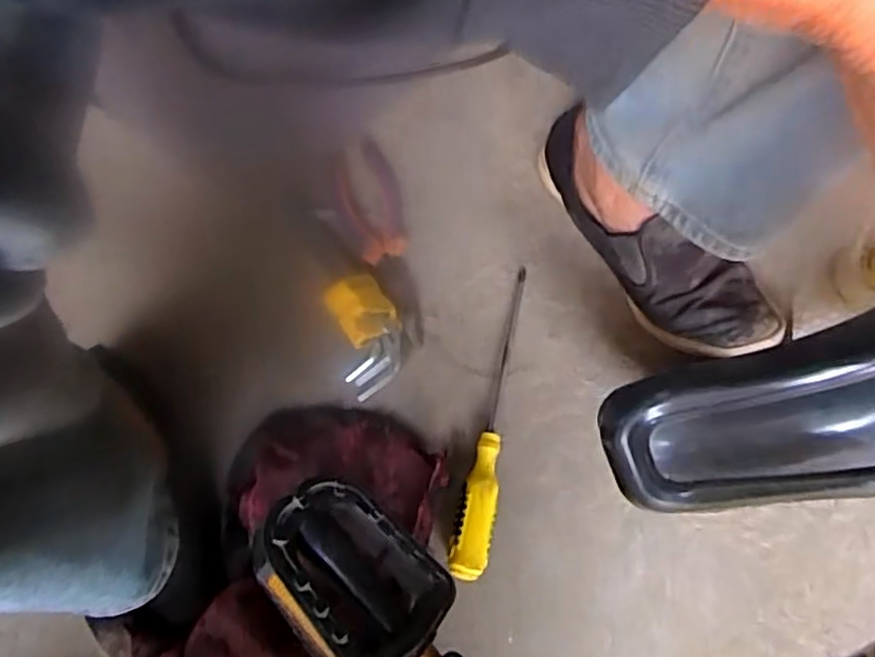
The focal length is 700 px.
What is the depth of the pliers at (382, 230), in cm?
61.1
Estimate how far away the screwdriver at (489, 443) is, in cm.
55.0
